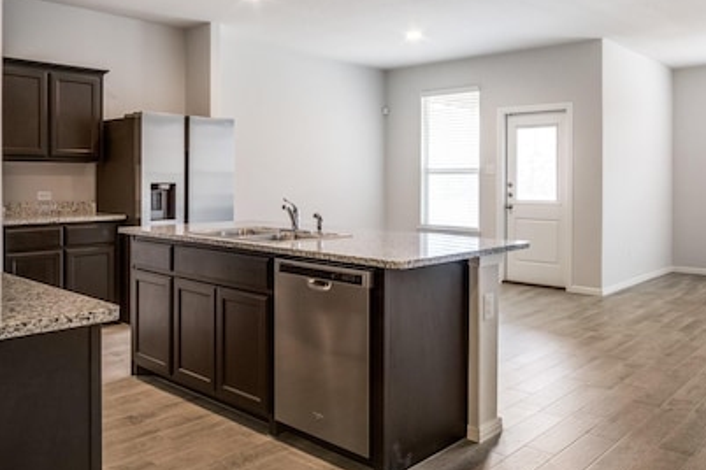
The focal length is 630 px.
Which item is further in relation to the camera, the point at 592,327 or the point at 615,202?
the point at 615,202

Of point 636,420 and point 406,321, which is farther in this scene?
point 636,420

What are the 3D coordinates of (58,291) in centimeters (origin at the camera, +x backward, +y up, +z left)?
(-173, -15, 78)

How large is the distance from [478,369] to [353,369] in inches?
25.6

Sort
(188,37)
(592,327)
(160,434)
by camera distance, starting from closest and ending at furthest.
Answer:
(160,434)
(592,327)
(188,37)

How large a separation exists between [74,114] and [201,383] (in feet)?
9.69

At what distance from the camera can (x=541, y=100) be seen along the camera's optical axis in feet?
22.3

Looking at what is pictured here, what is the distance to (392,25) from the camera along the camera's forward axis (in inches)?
229

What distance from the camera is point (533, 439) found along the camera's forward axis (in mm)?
3019

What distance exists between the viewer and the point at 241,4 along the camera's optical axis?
16.9 ft

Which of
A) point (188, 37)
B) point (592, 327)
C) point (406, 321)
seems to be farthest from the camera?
point (188, 37)

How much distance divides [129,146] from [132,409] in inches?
99.0

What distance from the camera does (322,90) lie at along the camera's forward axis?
7.45 meters

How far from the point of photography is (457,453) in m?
2.89

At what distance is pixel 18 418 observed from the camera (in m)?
1.45

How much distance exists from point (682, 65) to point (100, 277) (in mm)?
7105

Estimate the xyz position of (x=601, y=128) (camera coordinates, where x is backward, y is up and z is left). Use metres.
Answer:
(-6.32, 1.10, -2.57)

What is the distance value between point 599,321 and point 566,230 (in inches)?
62.4

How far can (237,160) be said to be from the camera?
21.4ft

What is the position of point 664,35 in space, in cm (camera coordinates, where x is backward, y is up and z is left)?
(-609, 202, -316)

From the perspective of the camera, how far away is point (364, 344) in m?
2.62

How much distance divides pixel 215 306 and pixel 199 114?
127 inches

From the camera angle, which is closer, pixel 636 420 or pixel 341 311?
pixel 341 311
